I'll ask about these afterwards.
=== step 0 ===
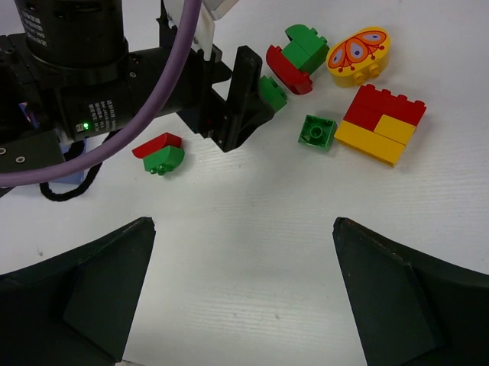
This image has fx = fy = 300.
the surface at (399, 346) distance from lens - 0.085 metres
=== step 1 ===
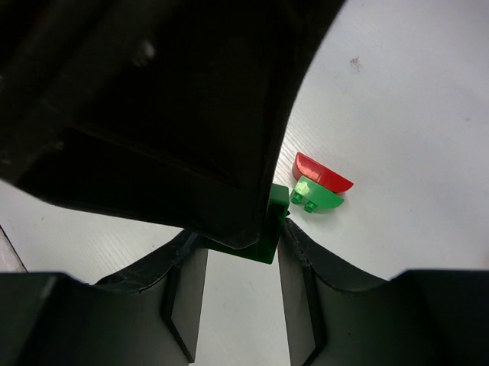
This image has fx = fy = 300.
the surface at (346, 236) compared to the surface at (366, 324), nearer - the surface at (366, 324)
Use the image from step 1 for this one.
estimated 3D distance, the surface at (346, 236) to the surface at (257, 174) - 0.255 metres
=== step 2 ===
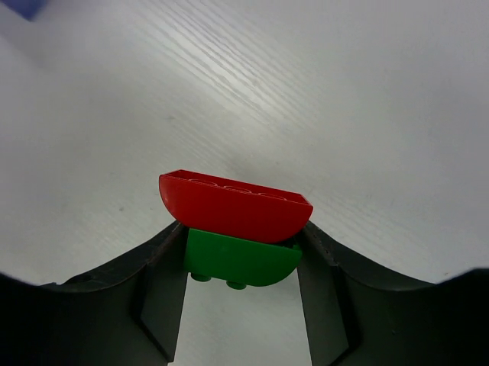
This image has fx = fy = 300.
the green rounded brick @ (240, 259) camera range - 0.121 metres
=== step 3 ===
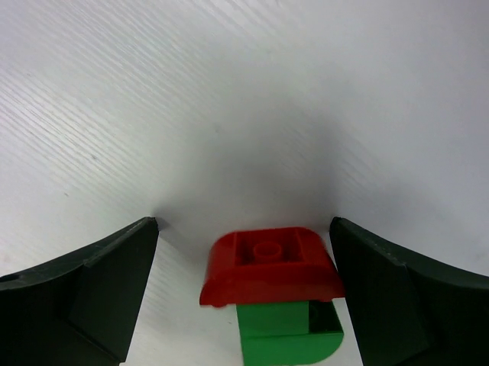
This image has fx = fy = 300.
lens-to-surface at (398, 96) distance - 0.130 metres
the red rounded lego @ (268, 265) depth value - 0.122 metres
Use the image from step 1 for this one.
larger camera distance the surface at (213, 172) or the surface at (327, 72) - the surface at (327, 72)
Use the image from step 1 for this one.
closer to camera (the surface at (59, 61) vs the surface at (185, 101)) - the surface at (59, 61)
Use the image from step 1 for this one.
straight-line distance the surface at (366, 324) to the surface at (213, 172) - 0.050 metres
